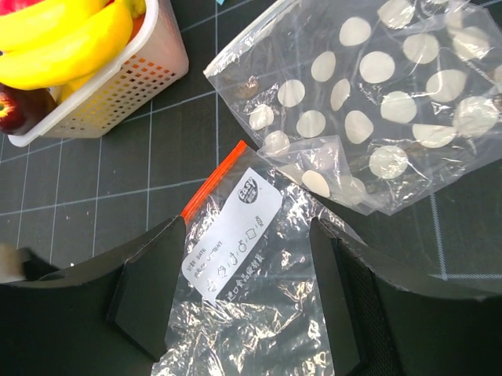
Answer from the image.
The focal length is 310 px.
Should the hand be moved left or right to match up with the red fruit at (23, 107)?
left

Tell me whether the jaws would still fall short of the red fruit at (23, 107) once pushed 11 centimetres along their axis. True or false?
true

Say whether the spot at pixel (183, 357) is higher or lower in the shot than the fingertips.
lower

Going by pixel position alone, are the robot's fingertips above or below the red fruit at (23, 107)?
below

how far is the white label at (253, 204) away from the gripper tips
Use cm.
approximately 17.1 centimetres

